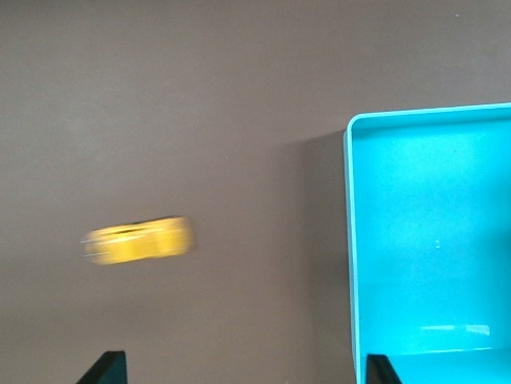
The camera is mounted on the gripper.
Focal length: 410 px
<question>The yellow beetle car never gets reached by a sideways scan starting at the image centre if the scan goes which way, right or left?
A) left B) right</question>
<answer>B)</answer>
<question>Left or right: which direction should I push the yellow beetle car to widen its gap from the photo's centre line?
A) left B) right</question>
<answer>A)</answer>
